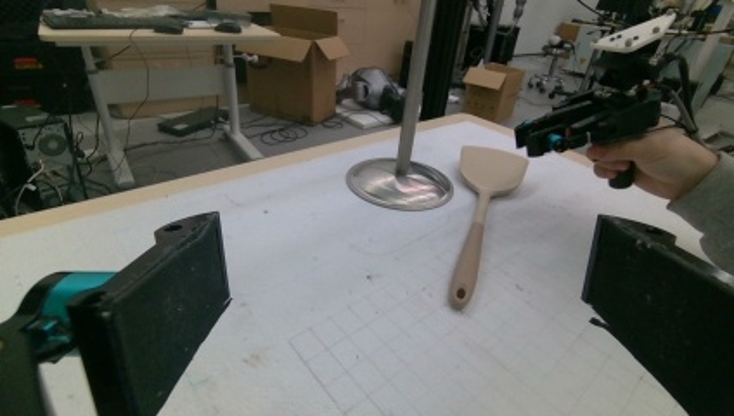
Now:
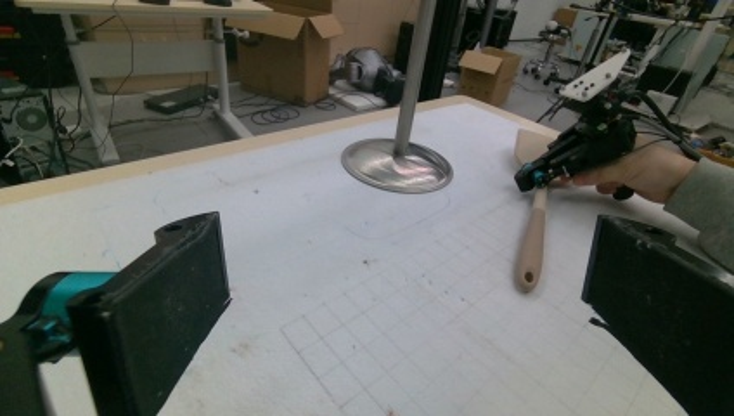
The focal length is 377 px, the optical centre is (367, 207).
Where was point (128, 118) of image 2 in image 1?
[143, 141]
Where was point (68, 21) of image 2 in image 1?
[88, 52]
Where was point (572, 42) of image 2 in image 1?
[575, 55]
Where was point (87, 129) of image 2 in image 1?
[104, 153]
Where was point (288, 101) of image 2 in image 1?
[296, 121]
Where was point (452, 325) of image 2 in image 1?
[451, 335]
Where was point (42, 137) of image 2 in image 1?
[62, 162]
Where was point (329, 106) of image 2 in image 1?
[336, 125]
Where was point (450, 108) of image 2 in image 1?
[452, 126]
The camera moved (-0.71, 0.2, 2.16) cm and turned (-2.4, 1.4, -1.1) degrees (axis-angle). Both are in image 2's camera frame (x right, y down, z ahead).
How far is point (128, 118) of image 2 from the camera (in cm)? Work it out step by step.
Match in image 1: (143, 141)
Lens distortion: small
With the camera's turn undone = (143, 141) rotated by (2.4, -1.4, 1.1) degrees = (130, 119)
Disparity in x = 130 − 128 = 2 px, too small to triangulate
Depth by eye ≈ 194.1 cm
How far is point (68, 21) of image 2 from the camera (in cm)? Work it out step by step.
Match in image 1: (88, 52)
Lens distortion: small
With the camera's turn undone = (88, 52) rotated by (2.4, -1.4, 1.1) degrees = (71, 24)
Disparity in x = 71 − 68 = 3 px, too small to triangulate
Depth by eye ≈ 147.7 cm
